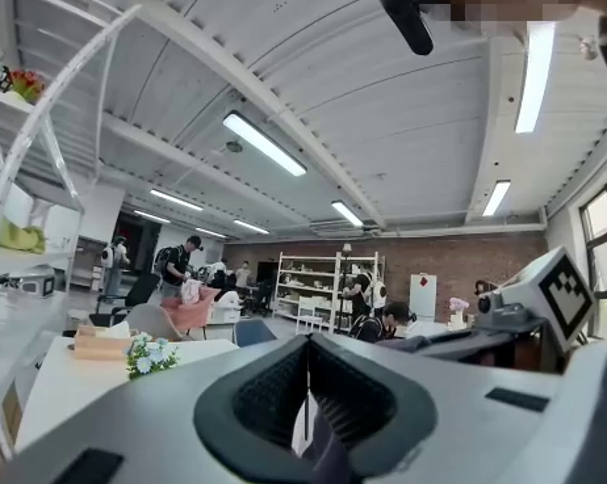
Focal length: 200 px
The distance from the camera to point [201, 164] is 10.0 ft.
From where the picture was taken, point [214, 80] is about 5.2 ft away.
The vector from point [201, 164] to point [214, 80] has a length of 5.7 ft.
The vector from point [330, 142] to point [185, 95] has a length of 6.0 ft.
